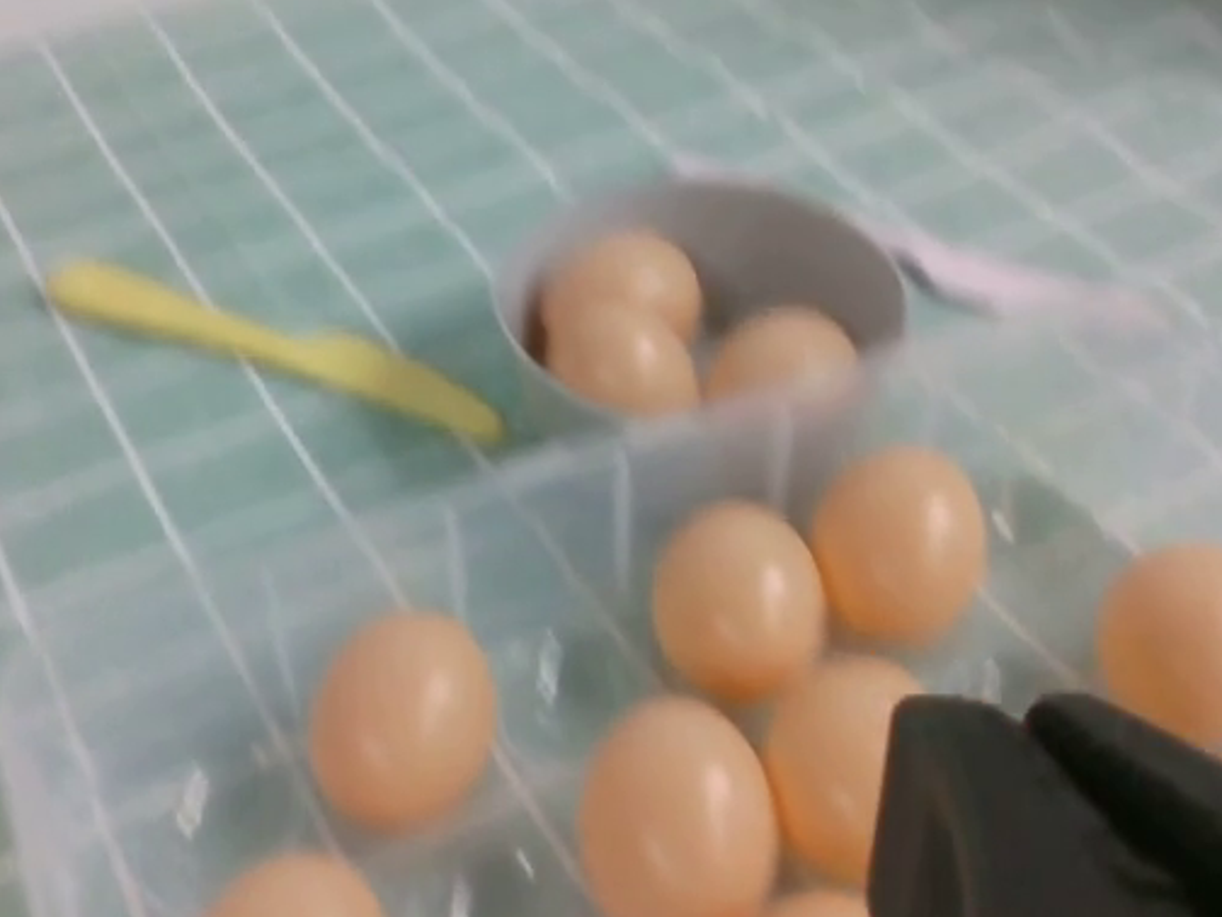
The true width of the smooth orange-tan egg seen at [898, 539] is 4.2 centimetres.
Taking depth into account, the smooth orange-tan egg seen at [898, 539] and the yellow plastic knife seen at [95, 292] are 31.5 centimetres apart.
